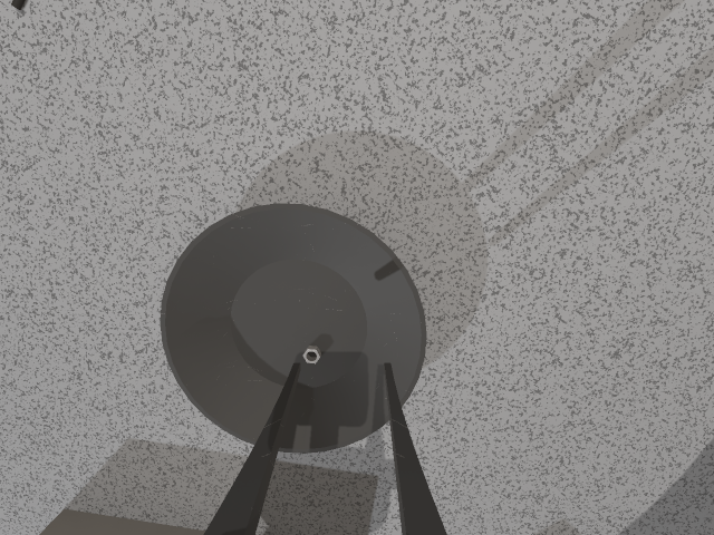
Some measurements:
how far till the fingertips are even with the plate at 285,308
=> 37 mm.
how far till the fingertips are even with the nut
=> 31 mm.
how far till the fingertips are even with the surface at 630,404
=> 28 mm.
